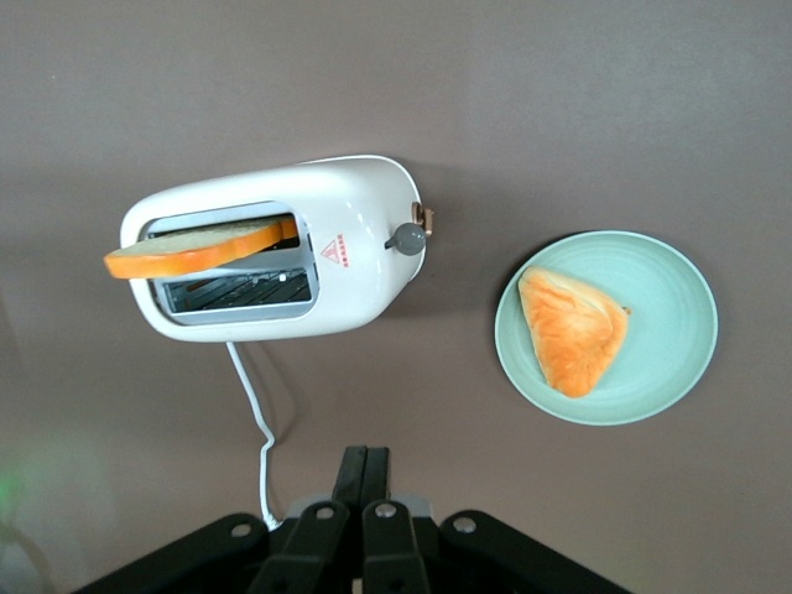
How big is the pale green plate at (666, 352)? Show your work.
Actual size: about 20.1 cm
Edge pixels: (495, 327), (717, 327)
Size in pixels = 717 - 495 = 222 px
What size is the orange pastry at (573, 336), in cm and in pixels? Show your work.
Actual size: about 10.2 cm
Edge pixels: (523, 308), (613, 360)
Size in pixels = sqrt((613 - 523)^2 + (360 - 308)^2) = 104 px
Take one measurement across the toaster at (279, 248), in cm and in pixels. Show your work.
Actual size: about 12.7 cm
Edge pixels: (265, 171), (295, 336)
Size in pixels = sqrt((295 - 265)^2 + (336 - 171)^2) = 168 px
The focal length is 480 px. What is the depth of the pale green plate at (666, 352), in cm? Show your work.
Distance from the camera = focal length * actual size / size in pixels = 480 * 20.1 / 222 = 43.5 cm
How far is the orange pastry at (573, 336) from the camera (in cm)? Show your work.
Distance from the camera = focal length * actual size / size in pixels = 480 * 10.2 / 104 = 47.1 cm
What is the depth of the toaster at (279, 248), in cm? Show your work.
Distance from the camera = focal length * actual size / size in pixels = 480 * 12.7 / 168 = 36.3 cm
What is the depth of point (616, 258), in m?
0.445
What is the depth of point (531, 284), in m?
0.443
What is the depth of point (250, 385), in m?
0.591
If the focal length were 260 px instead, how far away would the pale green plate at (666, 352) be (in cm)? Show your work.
Distance from the camera = focal length * actual size / size in pixels = 260 * 20.1 / 222 = 23.5 cm
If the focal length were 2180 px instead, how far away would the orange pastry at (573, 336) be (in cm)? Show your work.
Distance from the camera = focal length * actual size / size in pixels = 2180 * 10.2 / 104 = 213.8 cm
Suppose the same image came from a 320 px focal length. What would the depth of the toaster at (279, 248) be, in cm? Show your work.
Distance from the camera = focal length * actual size / size in pixels = 320 * 12.7 / 168 = 24.2 cm
